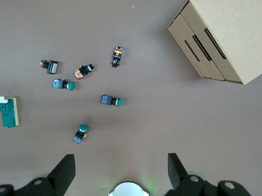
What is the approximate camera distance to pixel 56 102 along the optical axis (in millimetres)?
656

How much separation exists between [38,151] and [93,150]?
24.7 centimetres

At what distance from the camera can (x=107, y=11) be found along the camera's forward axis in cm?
58.5

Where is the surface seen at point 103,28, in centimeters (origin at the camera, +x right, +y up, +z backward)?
(-10.8, 26.8, -59.6)

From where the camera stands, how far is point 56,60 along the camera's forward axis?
623mm

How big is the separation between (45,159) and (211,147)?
73.9 centimetres

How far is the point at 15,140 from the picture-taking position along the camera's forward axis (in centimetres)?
69.1

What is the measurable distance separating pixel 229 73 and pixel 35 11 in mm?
691

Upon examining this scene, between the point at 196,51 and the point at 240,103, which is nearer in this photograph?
the point at 196,51

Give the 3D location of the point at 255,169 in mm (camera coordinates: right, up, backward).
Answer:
(552, -315, -699)

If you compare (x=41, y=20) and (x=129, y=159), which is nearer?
(x=41, y=20)

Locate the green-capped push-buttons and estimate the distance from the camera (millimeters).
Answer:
(106,100), 619 millimeters

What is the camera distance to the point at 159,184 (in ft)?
2.369

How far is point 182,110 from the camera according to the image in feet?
2.146

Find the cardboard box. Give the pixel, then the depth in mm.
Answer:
[221, 37], 360 mm

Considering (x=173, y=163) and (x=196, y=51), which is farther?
(x=196, y=51)

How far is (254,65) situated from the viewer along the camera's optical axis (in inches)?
14.57

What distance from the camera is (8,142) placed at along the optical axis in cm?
69.4

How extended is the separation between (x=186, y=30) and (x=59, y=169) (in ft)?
1.571
